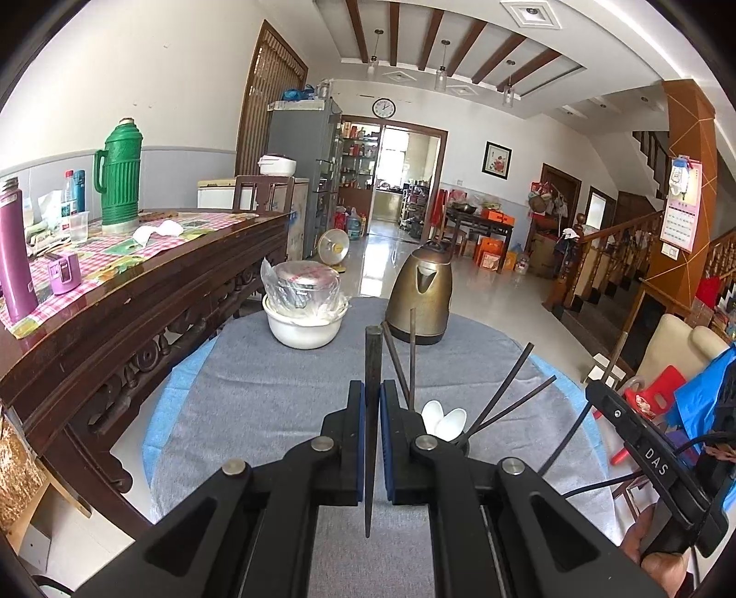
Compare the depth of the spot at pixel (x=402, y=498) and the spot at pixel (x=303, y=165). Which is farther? the spot at pixel (x=303, y=165)
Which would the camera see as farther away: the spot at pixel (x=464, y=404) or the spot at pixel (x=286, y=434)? the spot at pixel (x=464, y=404)
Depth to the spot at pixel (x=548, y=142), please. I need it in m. 3.47 m
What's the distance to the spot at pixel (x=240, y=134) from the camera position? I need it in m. 1.98 m
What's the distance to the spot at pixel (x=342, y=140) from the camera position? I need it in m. 3.75 m
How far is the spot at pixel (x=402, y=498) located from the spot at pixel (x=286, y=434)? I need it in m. 0.36 m
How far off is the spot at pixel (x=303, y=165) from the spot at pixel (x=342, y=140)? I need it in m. 1.67 m
